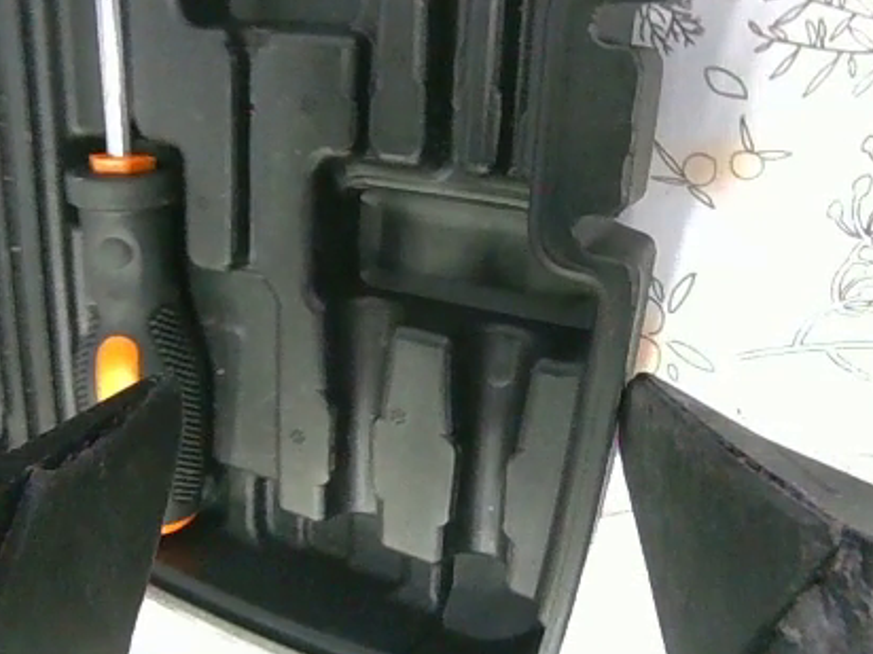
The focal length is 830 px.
Input: lateral offset of the screwdriver at column 128, row 193 from the gripper fingers? Report lengths in inches.
Output: 2.4 to the left
